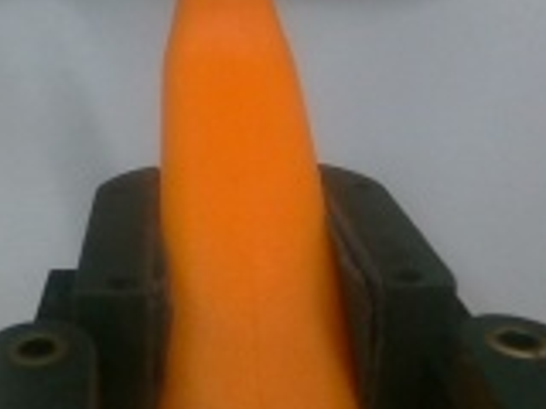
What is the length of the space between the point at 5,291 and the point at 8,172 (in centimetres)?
4.7

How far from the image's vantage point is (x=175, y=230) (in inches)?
3.45

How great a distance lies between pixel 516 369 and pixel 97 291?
0.039 metres

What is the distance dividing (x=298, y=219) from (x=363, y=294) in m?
0.013

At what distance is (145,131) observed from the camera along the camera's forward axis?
238mm

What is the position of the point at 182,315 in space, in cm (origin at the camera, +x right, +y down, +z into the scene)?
(-1.0, 1.2, 8.1)

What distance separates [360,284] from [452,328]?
0.033 ft

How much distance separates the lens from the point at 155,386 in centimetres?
7.7

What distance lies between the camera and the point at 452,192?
0.736 feet

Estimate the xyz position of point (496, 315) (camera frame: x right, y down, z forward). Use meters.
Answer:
(0.022, 0.011, 0.077)

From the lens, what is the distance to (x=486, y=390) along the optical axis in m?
0.066

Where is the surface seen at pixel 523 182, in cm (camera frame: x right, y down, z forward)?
(7.2, -0.7, 22.8)

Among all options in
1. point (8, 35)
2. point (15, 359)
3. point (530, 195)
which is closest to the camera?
point (15, 359)

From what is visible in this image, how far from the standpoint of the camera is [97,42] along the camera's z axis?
0.891 feet

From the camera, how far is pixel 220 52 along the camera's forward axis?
0.303 ft

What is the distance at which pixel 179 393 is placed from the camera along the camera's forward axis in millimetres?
76

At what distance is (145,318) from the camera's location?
0.074 metres

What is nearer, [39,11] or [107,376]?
[107,376]

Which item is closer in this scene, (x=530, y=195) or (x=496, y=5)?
(x=530, y=195)

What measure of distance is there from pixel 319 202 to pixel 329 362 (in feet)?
0.070

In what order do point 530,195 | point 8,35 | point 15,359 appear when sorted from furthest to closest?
1. point 8,35
2. point 530,195
3. point 15,359

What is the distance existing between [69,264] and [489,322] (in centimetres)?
14.6
